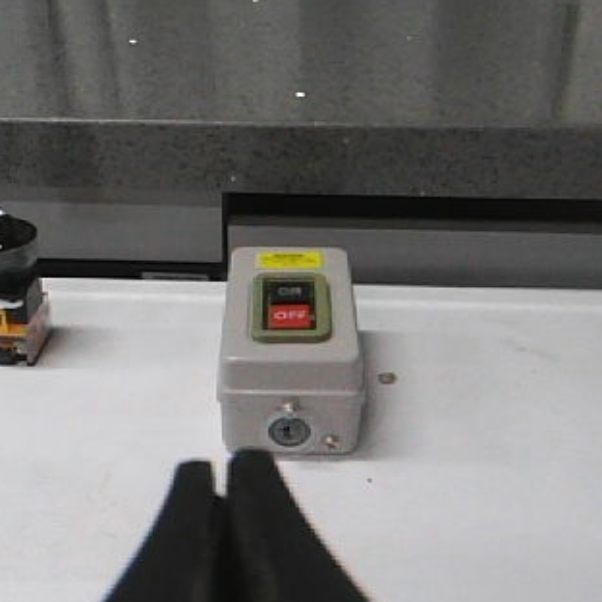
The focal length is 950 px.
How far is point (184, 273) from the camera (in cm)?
54.7
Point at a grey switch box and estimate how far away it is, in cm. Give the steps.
Location: (292, 357)
Endpoints: (220, 351), (359, 351)
Apparent size = 359 - 220 = 139 px
Real size ≈ 5.6 cm
Depth = focal length · real size / apparent size = 950 · 5.6 / 139 = 38.3 cm
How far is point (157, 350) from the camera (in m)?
0.479
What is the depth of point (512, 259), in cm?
52.4
